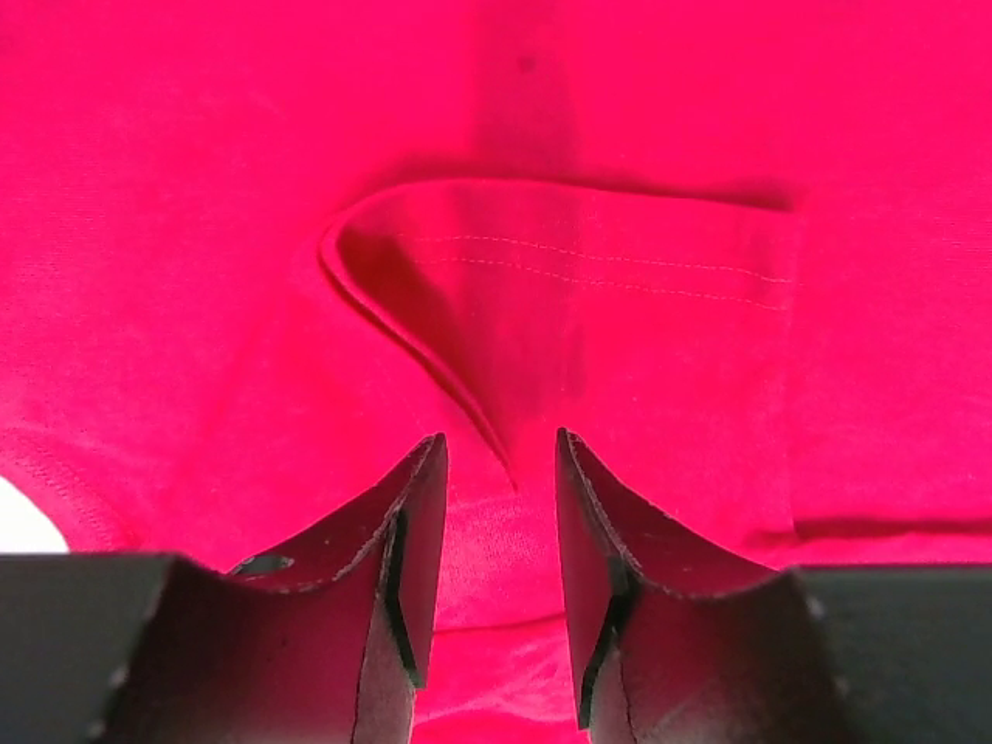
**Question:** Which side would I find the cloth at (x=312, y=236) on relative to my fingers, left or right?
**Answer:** Left.

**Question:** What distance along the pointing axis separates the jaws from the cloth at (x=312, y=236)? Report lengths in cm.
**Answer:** 3.4 cm.

